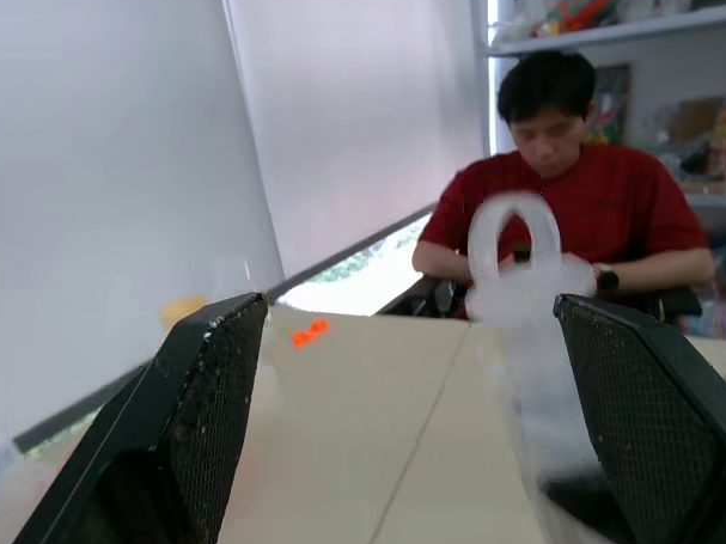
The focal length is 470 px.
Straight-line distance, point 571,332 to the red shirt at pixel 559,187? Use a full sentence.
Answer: As the crow flies, point 571,332 to the red shirt at pixel 559,187 is 101.2 cm.
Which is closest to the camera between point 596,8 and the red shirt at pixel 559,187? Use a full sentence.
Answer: Of point 596,8 and the red shirt at pixel 559,187, the one in front from the camera's view is the red shirt at pixel 559,187.
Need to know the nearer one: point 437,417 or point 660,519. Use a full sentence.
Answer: Weighing point 437,417 against point 660,519 for camera distance, the nearer is point 660,519.
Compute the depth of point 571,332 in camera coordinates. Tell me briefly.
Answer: The range from the camera to point 571,332 is 9.6 cm.
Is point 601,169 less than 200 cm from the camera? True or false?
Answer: true
